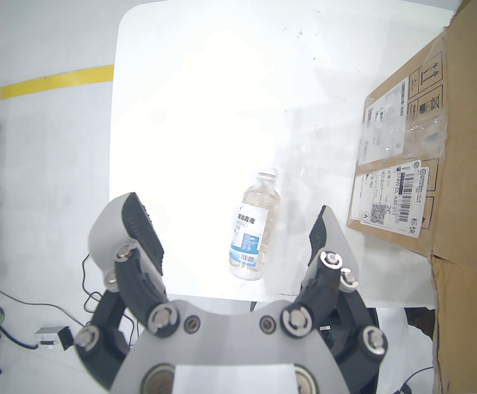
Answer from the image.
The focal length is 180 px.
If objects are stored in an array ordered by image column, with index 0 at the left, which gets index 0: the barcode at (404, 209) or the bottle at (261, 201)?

The bottle

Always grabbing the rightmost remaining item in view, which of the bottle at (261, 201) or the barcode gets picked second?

The bottle

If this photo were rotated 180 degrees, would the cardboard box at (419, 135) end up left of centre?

Yes

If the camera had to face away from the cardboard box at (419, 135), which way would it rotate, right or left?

Left

